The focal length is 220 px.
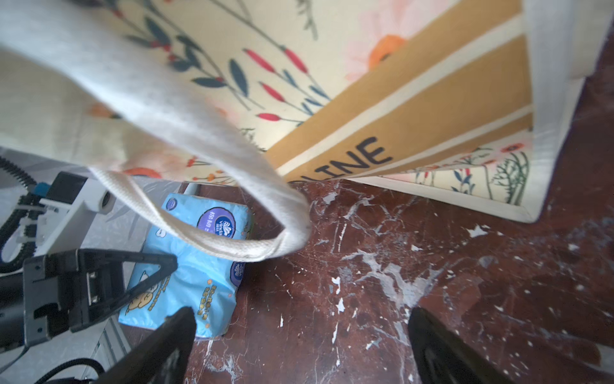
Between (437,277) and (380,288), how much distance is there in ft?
0.170

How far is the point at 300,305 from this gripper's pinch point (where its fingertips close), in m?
0.182

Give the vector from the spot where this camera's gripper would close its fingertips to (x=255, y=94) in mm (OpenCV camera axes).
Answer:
(-23, -97, 14)

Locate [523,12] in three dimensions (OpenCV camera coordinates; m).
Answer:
(0.078, -0.059, 0.075)

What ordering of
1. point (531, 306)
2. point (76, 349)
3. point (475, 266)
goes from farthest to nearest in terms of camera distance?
point (76, 349), point (475, 266), point (531, 306)

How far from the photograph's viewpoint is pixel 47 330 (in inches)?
6.79

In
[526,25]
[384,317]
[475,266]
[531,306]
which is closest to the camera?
[526,25]

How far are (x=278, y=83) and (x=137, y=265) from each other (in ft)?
0.813

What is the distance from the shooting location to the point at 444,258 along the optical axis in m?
0.192

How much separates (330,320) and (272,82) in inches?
8.80

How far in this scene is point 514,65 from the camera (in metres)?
0.091

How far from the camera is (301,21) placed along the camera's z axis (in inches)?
3.22

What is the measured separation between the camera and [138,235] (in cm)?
65.0

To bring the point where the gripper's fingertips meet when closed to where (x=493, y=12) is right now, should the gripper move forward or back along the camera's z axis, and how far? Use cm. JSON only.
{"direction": "back", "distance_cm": 1.9}

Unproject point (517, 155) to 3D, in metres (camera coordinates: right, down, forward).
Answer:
(0.166, -0.027, 0.164)

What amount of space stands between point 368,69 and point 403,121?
39 mm

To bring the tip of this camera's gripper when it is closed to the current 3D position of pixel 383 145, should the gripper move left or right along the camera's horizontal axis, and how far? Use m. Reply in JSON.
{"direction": "right", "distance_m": 0.054}

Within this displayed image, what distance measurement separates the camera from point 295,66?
9.7cm

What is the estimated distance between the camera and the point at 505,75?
0.310ft

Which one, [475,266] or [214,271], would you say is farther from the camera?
[214,271]

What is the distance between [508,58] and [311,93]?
3.25 inches

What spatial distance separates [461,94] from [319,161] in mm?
85

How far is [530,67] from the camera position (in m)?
0.091

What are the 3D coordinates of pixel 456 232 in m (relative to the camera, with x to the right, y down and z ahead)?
(0.142, 0.033, 0.194)

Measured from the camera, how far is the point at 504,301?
16.0 centimetres

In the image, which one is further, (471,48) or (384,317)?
(384,317)

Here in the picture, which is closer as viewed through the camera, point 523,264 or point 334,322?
point 523,264
